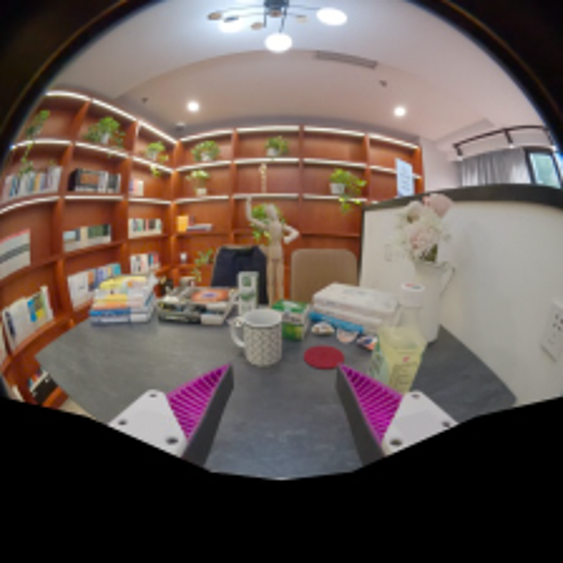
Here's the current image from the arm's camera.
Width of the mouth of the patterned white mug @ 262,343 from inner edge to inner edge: 6.7cm
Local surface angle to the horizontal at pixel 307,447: 0 degrees
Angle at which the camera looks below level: 15 degrees
